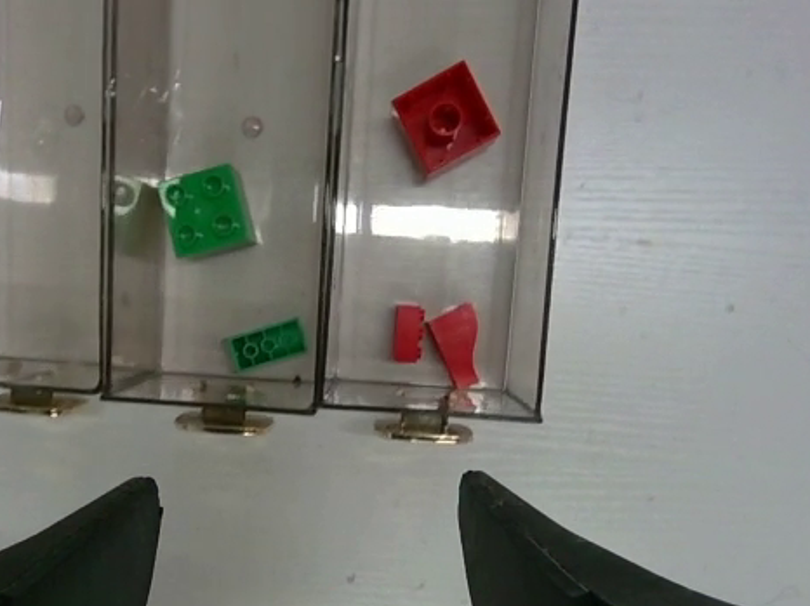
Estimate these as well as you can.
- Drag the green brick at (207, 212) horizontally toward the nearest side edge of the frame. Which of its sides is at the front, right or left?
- left
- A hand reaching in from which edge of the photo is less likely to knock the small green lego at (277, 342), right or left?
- right
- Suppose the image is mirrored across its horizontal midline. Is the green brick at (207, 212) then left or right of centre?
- left
